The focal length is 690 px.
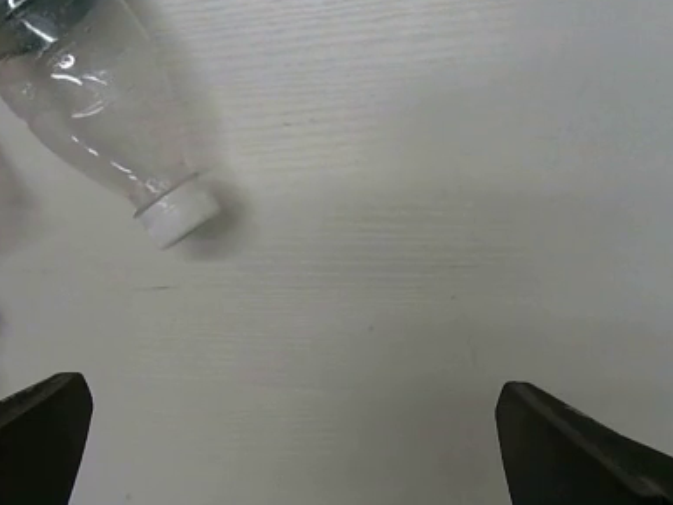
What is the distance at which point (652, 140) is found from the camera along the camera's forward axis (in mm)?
298

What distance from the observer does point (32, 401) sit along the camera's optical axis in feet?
0.40

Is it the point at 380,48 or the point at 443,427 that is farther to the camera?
the point at 443,427

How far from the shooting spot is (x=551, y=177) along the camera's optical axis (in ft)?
1.00

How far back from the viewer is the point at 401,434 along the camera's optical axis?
0.33m

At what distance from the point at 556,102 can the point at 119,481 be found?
0.937 ft

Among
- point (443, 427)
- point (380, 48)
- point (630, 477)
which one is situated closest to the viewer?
point (630, 477)

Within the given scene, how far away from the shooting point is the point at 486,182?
1.010ft

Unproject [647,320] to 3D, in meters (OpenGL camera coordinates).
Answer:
(0.141, -0.031, -0.310)

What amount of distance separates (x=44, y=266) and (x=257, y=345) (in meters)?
0.11

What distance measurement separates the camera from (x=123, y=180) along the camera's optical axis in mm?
280

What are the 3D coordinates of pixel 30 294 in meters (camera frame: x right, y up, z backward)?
(-0.155, -0.021, -0.341)

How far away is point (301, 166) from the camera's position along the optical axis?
31.6cm

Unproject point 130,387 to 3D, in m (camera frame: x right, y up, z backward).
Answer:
(-0.106, -0.069, -0.344)

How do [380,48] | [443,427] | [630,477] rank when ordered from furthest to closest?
[443,427]
[380,48]
[630,477]

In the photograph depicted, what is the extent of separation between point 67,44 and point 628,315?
0.26 meters

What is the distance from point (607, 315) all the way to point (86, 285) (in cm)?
24.9

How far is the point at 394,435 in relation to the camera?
1.090 feet

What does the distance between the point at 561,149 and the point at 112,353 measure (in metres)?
0.23

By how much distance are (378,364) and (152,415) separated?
120 mm

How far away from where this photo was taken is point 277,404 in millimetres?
336

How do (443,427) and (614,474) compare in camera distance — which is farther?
(443,427)

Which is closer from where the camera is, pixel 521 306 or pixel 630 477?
pixel 630 477
